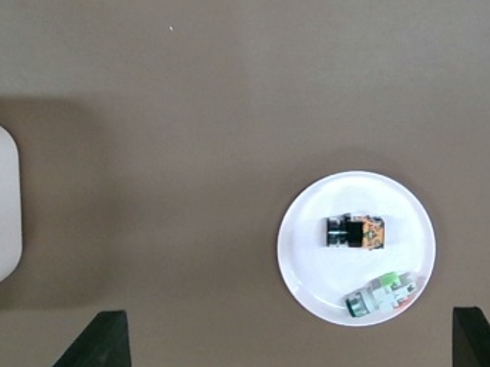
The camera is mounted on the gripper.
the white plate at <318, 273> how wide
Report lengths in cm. 18.5 cm
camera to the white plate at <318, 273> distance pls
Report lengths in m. 0.662 m
